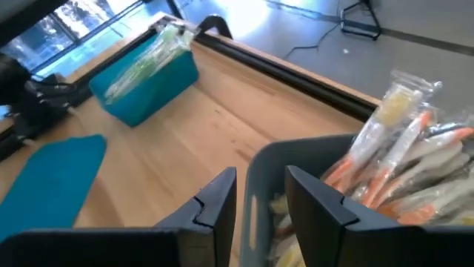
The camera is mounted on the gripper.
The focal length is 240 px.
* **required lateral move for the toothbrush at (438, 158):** right
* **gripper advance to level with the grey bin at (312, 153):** 121 mm
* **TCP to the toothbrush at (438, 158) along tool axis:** 69 mm
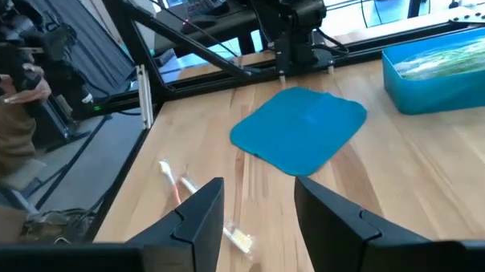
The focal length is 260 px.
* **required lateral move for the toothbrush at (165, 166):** left
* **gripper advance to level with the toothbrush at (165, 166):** 314 mm
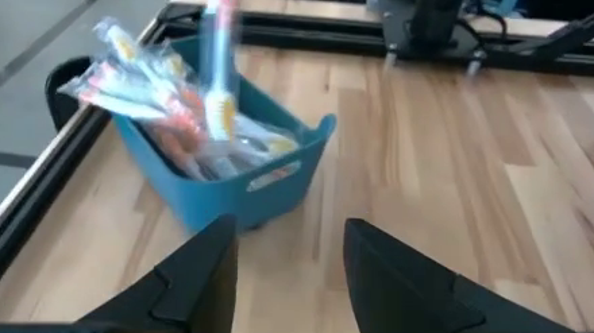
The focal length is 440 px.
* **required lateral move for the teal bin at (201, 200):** left
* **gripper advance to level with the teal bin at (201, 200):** 185 mm
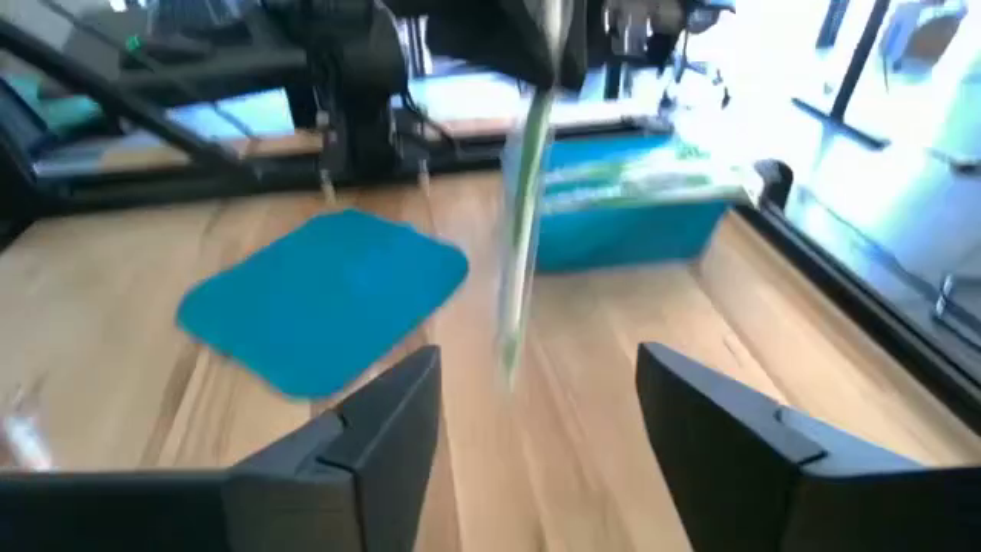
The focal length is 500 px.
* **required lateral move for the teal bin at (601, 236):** right
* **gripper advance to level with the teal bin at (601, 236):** 303 mm
